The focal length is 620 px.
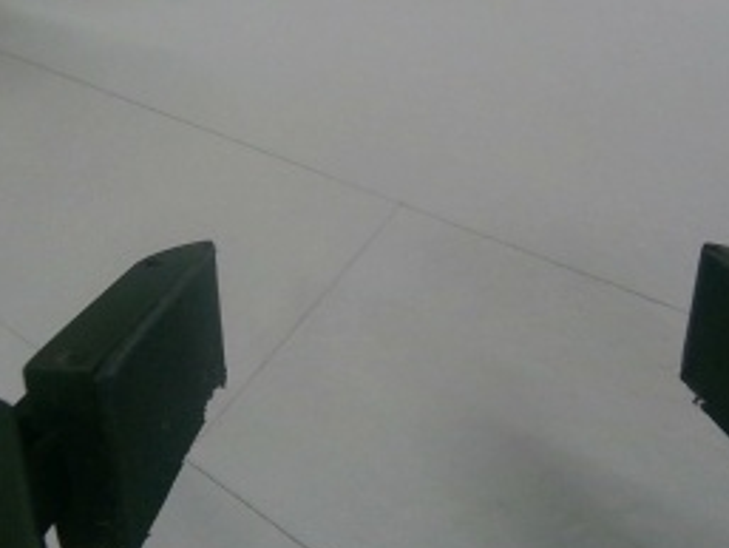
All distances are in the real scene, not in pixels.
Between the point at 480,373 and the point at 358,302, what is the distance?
0.039 m

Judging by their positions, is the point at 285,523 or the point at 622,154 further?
the point at 622,154

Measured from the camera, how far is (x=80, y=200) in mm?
211

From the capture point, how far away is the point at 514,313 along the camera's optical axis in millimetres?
158

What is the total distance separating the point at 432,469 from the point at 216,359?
0.061 m

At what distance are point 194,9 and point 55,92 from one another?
0.245ft

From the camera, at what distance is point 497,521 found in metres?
0.127

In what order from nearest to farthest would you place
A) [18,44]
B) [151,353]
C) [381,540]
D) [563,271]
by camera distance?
[151,353] < [381,540] < [563,271] < [18,44]

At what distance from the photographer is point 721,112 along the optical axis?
0.194 m

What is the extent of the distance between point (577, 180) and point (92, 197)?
0.520 feet

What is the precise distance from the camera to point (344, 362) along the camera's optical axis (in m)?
0.156

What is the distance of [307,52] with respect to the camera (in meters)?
0.250

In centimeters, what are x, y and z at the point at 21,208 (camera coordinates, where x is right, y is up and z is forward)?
(-11.5, 2.2, 21.2)

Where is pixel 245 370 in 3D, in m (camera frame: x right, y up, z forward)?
(-0.030, -0.024, 0.159)

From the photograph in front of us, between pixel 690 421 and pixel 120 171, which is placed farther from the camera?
pixel 120 171

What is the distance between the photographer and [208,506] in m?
0.138

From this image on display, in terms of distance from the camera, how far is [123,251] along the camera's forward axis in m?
0.192

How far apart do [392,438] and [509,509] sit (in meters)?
0.029

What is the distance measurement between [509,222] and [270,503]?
9.8 centimetres

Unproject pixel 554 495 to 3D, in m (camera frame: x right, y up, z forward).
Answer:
(0.040, -0.046, 0.128)

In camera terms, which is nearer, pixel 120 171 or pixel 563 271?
pixel 563 271

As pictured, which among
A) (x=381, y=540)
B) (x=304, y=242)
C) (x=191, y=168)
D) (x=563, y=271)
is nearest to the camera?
(x=381, y=540)

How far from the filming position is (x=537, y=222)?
0.176 m
